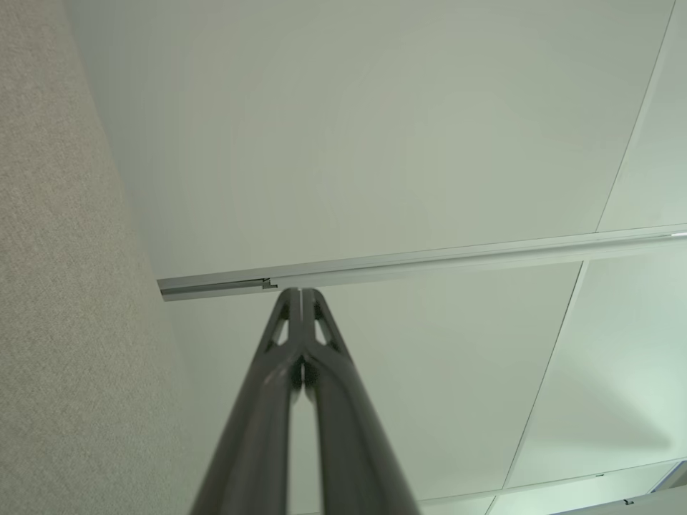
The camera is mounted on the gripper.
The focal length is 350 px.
The camera sees the spot at pixel column 548, row 312 at a depth of 93.4 centimeters.
The image puts the spot at pixel column 123, row 343 at a depth of 29.9 centimeters.
The image puts the spot at pixel column 349, row 283 at a depth of 79.7 centimeters.
The range from the camera to the spot at pixel column 327, row 117 is 61.5 centimeters.
